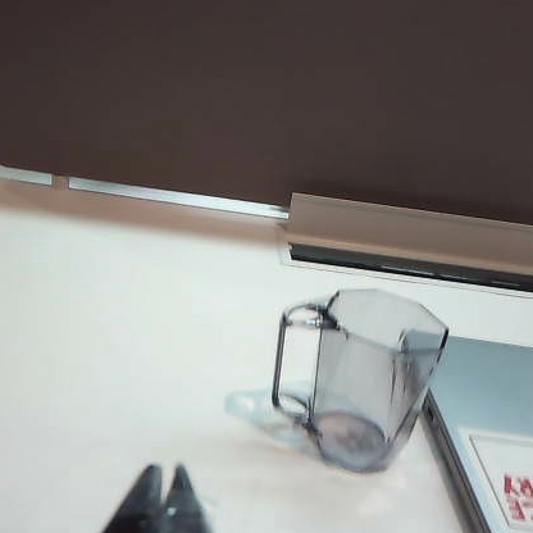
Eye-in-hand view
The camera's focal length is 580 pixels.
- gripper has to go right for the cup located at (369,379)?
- yes
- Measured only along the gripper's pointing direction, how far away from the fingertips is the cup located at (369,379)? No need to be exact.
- approx. 22 centimeters
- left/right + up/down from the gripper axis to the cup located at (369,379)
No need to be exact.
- 10 centimeters to the right, 17 centimeters down
